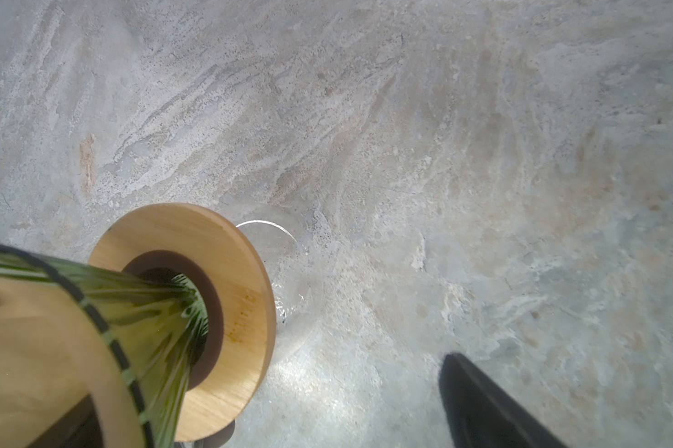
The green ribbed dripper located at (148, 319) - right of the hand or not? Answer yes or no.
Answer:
No.
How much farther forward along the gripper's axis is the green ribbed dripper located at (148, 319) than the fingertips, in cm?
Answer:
Looks like 0.6cm.
